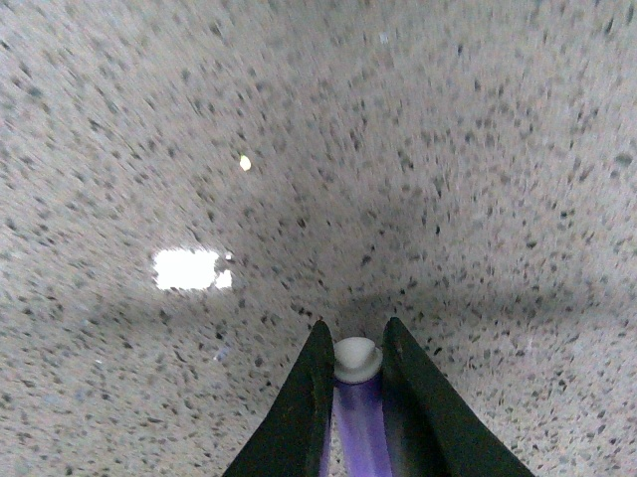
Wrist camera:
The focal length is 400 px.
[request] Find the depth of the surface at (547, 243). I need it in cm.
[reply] Approximately 10.7 cm
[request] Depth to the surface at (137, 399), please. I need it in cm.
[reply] Approximately 10.8 cm
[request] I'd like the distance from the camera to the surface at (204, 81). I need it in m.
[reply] Approximately 0.094 m
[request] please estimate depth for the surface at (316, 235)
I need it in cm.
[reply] Approximately 10.2 cm
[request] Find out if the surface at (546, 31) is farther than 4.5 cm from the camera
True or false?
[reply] True
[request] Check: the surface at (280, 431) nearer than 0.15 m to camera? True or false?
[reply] True
